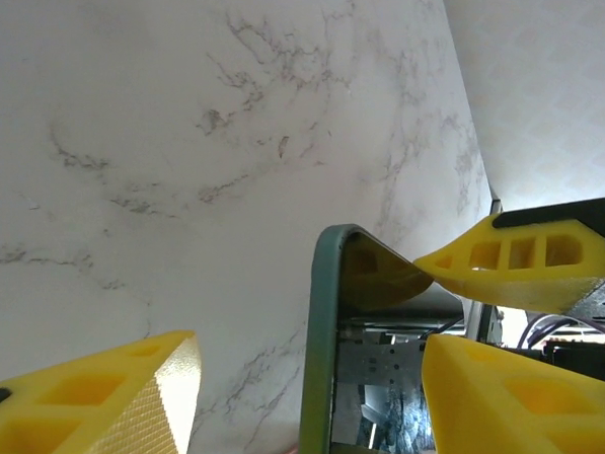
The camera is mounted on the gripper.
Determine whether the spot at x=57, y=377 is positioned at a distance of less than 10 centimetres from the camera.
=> yes
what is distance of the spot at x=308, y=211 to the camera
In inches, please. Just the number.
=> 8.5
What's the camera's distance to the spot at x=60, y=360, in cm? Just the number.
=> 11.3
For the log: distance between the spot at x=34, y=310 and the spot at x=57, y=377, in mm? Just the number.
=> 51
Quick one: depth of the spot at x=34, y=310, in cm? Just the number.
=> 10.9
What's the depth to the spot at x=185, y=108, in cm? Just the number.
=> 15.7
